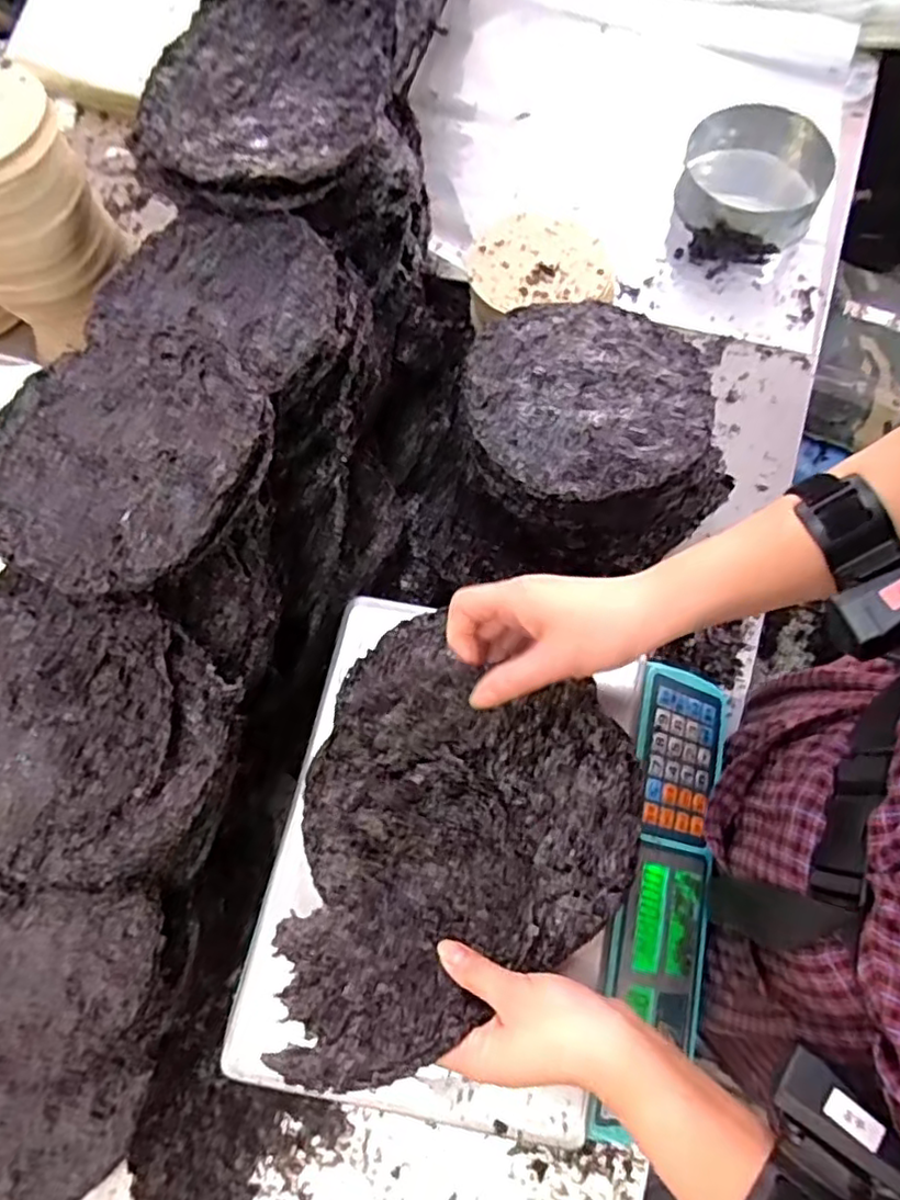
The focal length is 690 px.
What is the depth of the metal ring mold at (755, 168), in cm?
85.6
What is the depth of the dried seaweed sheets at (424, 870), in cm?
40.6
